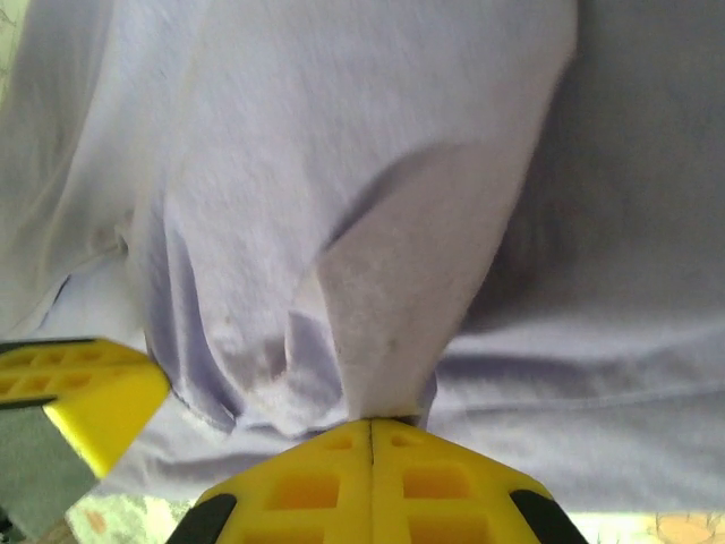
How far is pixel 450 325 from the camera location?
0.367 ft

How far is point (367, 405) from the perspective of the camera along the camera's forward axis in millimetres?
98

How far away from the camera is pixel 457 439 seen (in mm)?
142

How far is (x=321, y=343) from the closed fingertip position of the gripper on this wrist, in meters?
0.060

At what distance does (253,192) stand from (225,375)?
0.072 m

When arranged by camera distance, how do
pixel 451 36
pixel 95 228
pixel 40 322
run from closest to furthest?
pixel 451 36 < pixel 95 228 < pixel 40 322

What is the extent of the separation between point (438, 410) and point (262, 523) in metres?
0.092

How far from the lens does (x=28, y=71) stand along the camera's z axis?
0.250 m

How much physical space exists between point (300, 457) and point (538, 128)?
8.8 centimetres

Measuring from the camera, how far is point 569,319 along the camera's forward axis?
11.9 cm

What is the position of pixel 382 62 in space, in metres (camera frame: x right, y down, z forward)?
(0.004, -0.054, 0.114)

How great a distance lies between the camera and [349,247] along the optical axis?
0.409ft

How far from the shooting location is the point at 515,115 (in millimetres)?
104

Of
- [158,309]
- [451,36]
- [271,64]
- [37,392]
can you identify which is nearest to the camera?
[451,36]

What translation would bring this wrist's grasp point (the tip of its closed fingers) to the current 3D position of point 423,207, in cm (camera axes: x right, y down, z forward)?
(1.4, -5.2, 2.2)

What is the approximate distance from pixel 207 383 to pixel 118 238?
0.114 meters

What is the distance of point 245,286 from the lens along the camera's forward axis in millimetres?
158

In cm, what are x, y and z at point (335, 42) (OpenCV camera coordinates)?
(-0.8, -6.2, 11.8)

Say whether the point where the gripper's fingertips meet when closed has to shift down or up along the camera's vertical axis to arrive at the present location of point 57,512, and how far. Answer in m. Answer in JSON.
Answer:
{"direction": "down", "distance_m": 0.050}

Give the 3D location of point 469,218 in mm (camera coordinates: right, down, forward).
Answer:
(26, -13, 112)

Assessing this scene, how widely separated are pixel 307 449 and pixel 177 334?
4.83 inches

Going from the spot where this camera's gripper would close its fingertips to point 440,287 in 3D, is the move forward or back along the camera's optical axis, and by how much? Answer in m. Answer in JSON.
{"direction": "forward", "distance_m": 0.019}

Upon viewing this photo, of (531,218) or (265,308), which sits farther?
(265,308)

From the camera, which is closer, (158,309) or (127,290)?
(158,309)

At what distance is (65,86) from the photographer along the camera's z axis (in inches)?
9.12

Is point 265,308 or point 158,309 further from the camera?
point 158,309

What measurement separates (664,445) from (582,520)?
4.0 centimetres
